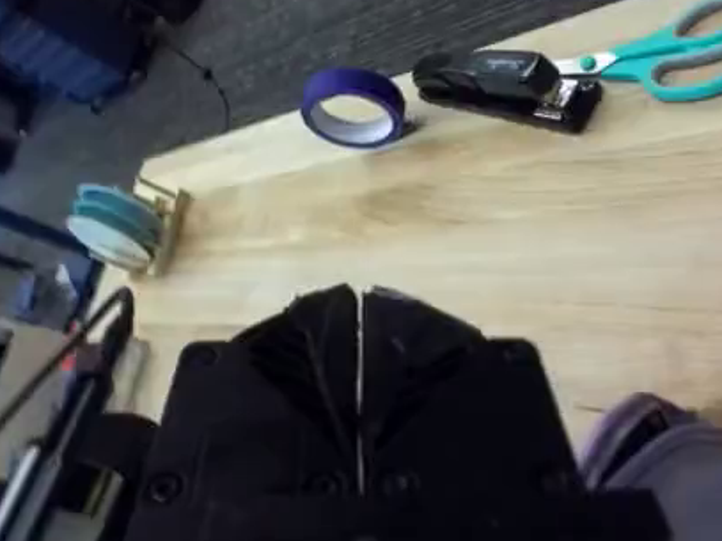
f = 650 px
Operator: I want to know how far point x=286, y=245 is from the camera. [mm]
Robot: 691 millimetres
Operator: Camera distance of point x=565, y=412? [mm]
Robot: 415 millimetres
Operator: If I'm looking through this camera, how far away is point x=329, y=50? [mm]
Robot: 2403 millimetres
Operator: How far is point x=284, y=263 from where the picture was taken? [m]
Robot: 0.681 metres
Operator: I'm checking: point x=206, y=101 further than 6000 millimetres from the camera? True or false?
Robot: false
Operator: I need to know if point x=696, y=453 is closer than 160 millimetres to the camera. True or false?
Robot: false
